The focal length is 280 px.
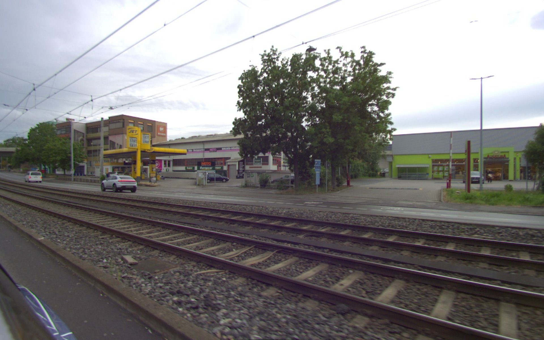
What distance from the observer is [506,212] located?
1275 cm

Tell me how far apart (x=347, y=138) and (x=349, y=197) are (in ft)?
15.5

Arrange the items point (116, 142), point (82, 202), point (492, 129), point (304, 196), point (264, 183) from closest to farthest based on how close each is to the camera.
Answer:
point (82, 202)
point (304, 196)
point (264, 183)
point (492, 129)
point (116, 142)

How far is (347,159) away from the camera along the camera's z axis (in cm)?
2732

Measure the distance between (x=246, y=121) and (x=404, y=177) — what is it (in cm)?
3529

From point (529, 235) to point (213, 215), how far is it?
9.88 meters

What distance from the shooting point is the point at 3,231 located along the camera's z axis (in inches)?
305

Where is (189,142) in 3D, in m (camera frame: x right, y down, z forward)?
(-21.38, -7.02, 76.98)

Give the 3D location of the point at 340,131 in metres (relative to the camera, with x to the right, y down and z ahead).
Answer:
(5.97, -3.03, 23.18)

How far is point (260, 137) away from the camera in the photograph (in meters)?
22.7

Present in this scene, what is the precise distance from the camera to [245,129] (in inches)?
911

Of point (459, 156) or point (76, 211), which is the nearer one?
point (76, 211)

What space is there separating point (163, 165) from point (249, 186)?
50.0 metres

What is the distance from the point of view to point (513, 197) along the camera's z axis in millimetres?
15245

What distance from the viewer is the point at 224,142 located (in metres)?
69.4

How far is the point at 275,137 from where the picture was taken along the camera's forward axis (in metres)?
24.6

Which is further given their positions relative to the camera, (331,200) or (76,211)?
(331,200)

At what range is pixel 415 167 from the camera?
48.0 metres

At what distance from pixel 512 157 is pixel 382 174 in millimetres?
34026

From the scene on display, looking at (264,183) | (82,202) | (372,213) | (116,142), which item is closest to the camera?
(372,213)

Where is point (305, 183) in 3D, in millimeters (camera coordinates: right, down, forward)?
(3878, 1418, 28990)

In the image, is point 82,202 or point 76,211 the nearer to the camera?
point 76,211

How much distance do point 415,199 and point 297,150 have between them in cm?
1050
